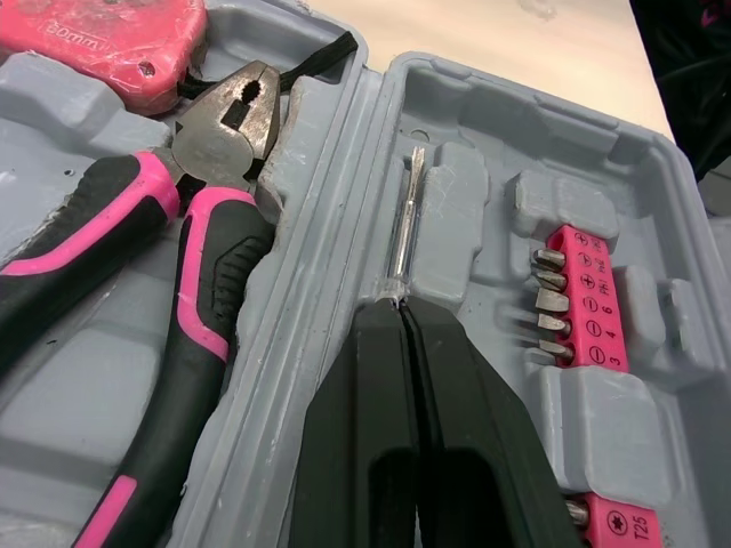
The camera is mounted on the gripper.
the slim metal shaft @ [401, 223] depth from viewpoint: 128 mm.
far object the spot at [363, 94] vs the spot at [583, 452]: The spot at [363, 94].
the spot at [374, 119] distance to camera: 143 mm.
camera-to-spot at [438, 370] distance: 68 mm.
